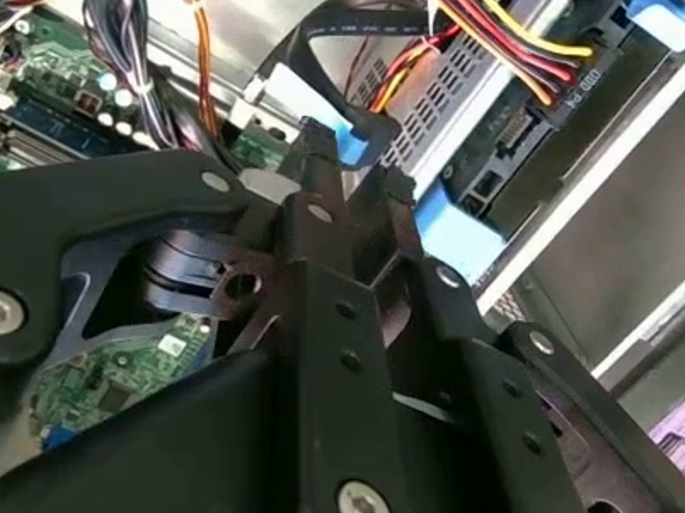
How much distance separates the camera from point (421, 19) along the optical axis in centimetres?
21.5

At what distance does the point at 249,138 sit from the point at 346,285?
0.24 meters

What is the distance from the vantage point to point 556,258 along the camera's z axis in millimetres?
298

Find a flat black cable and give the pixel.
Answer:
[329, 29]

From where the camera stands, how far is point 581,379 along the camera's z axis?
117 mm

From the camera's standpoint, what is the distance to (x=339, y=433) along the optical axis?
2.83 inches

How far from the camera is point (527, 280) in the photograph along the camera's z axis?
30.5 cm

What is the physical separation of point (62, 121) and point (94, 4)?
9.7 cm

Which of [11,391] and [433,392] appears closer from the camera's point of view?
[11,391]

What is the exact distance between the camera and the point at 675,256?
240 millimetres

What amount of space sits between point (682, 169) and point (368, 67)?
0.423 ft

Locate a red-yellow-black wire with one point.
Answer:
(500,16)

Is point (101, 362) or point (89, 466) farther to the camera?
point (101, 362)

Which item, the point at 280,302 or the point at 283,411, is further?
the point at 280,302

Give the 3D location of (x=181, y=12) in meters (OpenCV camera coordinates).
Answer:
(-0.074, -0.113, 0.304)

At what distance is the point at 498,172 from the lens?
194 millimetres

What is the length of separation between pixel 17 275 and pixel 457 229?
0.468 feet

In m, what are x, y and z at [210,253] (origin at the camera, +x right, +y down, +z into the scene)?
(-0.021, -0.001, 0.106)

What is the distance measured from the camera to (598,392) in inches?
4.56
